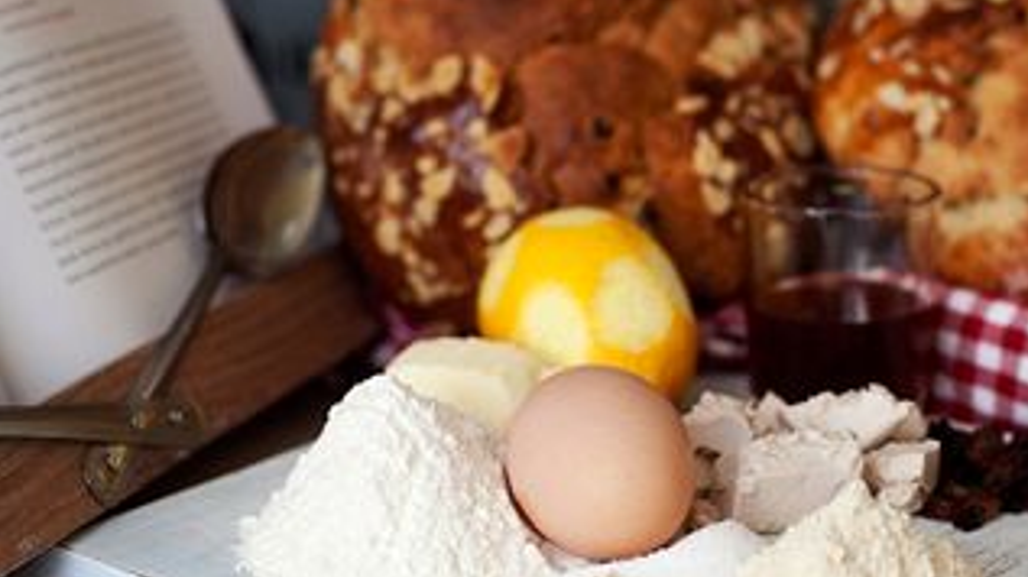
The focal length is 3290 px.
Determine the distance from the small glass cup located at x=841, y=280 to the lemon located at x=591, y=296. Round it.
Roughly 9 centimeters.
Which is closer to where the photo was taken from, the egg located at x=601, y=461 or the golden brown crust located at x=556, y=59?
That's the egg.
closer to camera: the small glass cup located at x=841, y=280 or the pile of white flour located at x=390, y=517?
That's the pile of white flour.
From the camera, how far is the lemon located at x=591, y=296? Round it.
That's 95 centimeters.
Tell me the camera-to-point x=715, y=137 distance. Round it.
Maybe 102 centimeters.
